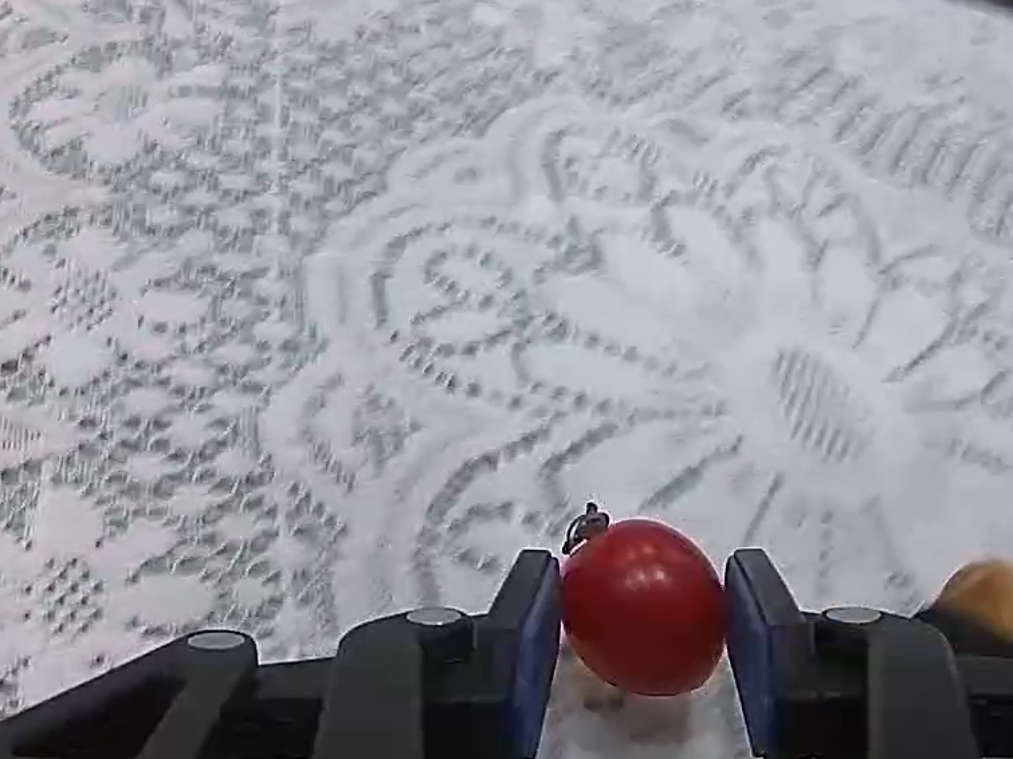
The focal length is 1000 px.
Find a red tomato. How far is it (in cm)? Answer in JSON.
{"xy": [636, 589], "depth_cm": 14.2}
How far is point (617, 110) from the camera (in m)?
0.315
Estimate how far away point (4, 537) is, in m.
0.153
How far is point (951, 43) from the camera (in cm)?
46.9
